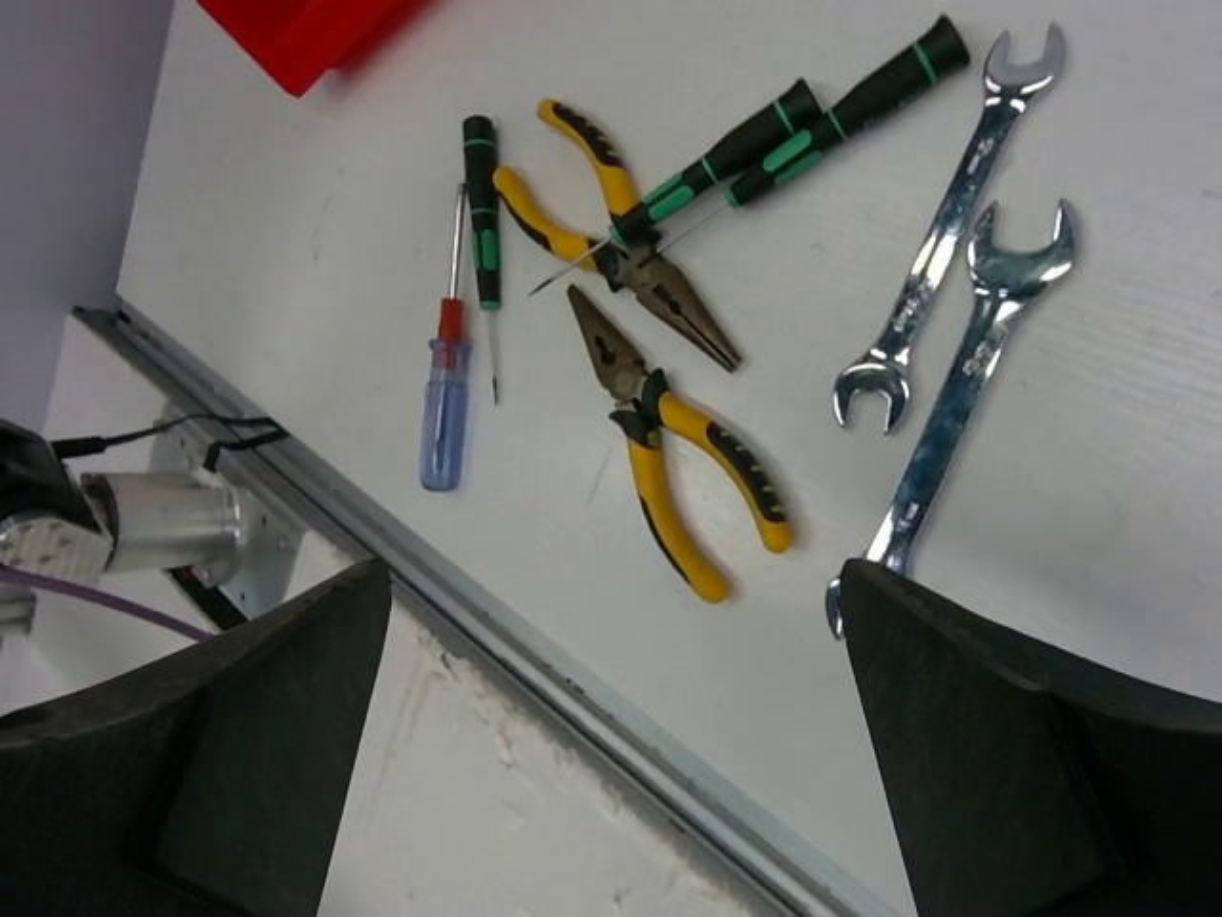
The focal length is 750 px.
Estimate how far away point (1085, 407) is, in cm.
24.9
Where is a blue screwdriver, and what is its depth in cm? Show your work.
Pixel: (443, 434)
Edges: (438, 490), (465, 186)
Size in the image = √((465 − 438)² + (490 − 186)²) = 305 px
Actual size ≈ 16.5 cm
Distance = focal length × actual size / size in the image = 750 × 16.5 / 305 = 40.6 cm
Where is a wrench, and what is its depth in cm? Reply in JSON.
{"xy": [1012, 86], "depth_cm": 25.9}
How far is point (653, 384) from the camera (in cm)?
32.8
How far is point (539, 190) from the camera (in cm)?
37.7
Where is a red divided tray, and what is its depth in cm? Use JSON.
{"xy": [298, 39], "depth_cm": 42.3}
